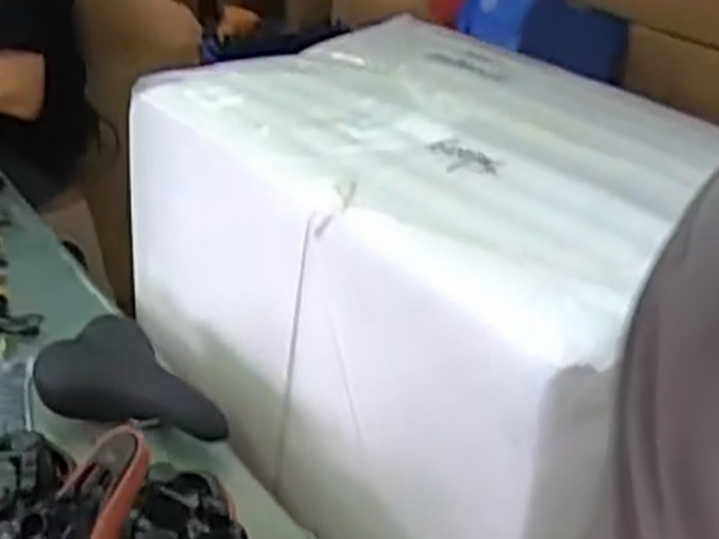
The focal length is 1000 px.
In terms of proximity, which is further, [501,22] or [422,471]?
[501,22]

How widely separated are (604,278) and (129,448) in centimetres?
56.4

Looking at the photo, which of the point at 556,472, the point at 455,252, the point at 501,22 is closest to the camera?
the point at 556,472

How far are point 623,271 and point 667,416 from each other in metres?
0.856

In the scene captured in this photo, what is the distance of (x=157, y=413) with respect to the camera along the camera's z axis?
1233 millimetres

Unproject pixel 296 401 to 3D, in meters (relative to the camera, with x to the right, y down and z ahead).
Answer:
(-0.072, 0.151, 1.146)

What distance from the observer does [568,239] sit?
1.149 m

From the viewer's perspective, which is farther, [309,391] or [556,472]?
[309,391]

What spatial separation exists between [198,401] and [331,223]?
31.7 centimetres

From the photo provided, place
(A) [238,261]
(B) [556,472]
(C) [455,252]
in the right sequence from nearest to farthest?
(B) [556,472]
(C) [455,252]
(A) [238,261]

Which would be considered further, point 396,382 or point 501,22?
point 501,22

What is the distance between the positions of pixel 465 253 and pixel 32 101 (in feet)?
4.697

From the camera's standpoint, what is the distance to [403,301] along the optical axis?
1.135 metres

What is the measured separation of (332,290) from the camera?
111.4 cm

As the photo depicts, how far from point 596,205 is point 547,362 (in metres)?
0.191

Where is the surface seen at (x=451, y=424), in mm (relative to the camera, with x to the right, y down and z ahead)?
(108, 183, 1182)

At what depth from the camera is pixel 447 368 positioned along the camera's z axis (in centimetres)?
116.4

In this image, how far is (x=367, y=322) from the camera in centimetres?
113.1

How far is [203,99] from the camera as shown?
1.307 meters

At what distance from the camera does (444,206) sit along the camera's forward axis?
43.95 inches

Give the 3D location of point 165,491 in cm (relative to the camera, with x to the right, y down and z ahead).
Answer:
(-20.3, 23.2, 104.4)

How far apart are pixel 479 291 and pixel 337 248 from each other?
17.4 centimetres

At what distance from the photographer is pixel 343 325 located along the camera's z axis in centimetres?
113.2
